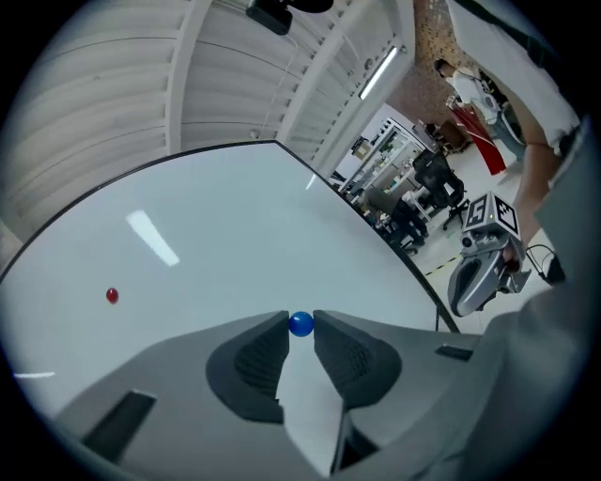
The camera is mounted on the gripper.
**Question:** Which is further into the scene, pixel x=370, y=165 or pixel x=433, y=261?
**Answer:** pixel x=370, y=165

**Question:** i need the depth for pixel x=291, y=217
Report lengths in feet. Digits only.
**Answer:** 1.2

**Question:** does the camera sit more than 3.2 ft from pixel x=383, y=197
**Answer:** yes

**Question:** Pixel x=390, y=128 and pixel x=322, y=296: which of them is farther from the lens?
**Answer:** pixel x=390, y=128

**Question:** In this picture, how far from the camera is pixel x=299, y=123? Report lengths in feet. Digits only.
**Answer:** 8.0

